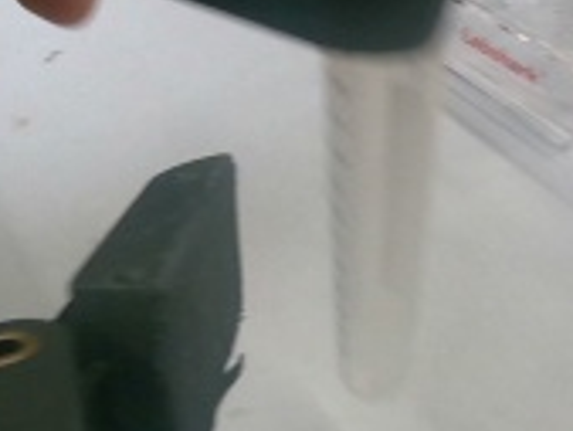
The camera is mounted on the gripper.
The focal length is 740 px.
**depth check: the spot at (52, 157) vs the spot at (147, 39), which is farther**
spot at (147, 39)

**Which has the lower depth value, the spot at (466, 378) or the spot at (445, 137)?**
spot at (466, 378)

**Estimate depth: the spot at (276, 103). In centimetres, please. Number only.**
27.7

**Kindly provide the distance between the spot at (52, 157) and the spot at (276, 103). In centimetres, please. Number only.**
8.1

